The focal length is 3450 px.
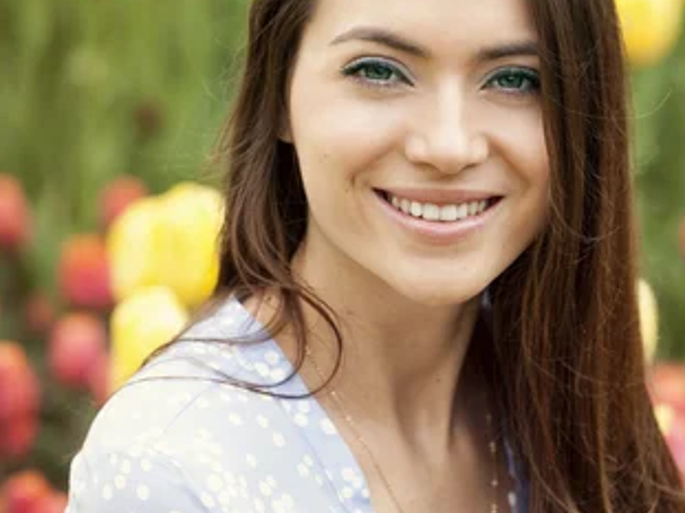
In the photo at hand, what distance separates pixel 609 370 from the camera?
169 inches

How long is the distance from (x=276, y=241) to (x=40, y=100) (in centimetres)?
401

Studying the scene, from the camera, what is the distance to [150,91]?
779cm

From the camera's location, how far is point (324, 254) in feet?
13.5

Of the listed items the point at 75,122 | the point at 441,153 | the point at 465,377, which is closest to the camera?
the point at 441,153

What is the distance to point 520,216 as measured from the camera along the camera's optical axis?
3.95 m

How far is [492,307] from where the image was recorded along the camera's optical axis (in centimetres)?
444

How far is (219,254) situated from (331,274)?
215 mm

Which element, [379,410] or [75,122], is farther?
[75,122]

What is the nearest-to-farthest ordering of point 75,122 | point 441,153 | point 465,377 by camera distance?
point 441,153, point 465,377, point 75,122

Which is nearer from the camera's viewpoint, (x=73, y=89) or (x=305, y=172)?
(x=305, y=172)

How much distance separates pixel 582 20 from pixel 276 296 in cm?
52

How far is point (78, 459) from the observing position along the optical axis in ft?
12.1

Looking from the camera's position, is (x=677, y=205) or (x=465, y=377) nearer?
(x=465, y=377)

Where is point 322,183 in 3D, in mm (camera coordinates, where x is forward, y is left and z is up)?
(3837, 22, 81)

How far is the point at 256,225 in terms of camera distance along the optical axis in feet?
13.3

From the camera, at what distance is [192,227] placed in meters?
5.22

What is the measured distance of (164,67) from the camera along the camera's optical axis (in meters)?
8.20

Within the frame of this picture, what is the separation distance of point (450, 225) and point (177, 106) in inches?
153

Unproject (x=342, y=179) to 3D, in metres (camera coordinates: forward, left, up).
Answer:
(3.82, 0.00, 0.09)

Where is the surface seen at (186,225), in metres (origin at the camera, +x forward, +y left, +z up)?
(5.21, 0.24, 0.05)

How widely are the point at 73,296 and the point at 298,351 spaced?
208cm

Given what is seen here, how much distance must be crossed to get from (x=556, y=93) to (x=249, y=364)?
1.60 ft
